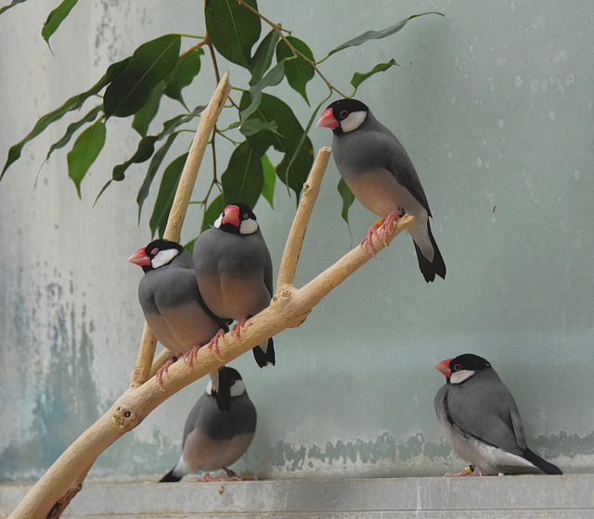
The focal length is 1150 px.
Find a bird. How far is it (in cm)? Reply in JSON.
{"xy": [380, 178], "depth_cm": 75.5}
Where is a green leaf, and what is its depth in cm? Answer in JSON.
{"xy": [377, 33], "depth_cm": 83.2}
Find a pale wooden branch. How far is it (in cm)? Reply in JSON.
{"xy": [180, 211], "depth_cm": 79.6}
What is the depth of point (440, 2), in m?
0.895
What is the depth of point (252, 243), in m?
0.750
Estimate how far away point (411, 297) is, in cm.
88.6
